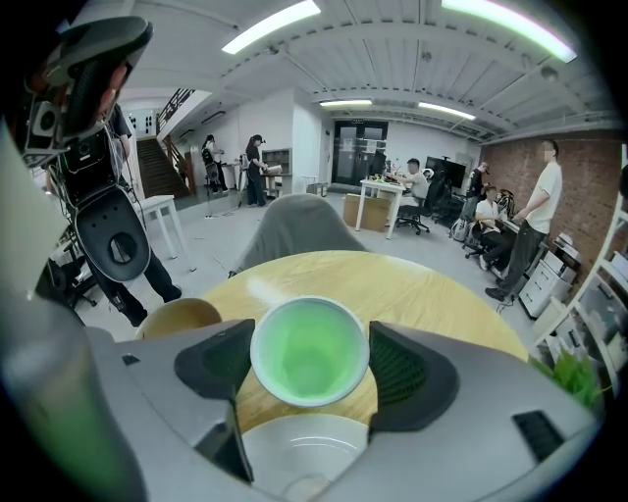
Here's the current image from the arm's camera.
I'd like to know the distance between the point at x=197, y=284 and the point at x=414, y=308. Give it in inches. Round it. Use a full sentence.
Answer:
Going straight from the point at x=197, y=284 to the point at x=414, y=308 covers 62 in.
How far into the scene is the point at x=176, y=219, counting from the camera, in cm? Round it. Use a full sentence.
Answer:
The estimated depth of the point at x=176, y=219 from the camera is 103 cm.
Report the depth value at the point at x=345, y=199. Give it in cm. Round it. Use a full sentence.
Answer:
The depth of the point at x=345, y=199 is 227 cm.
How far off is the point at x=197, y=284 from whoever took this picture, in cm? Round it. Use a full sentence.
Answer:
The estimated depth of the point at x=197, y=284 from the camera is 116 cm.
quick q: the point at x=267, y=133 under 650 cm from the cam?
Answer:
yes
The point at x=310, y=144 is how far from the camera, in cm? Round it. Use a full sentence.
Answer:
Seen from the camera, the point at x=310, y=144 lies at a depth of 370 cm.
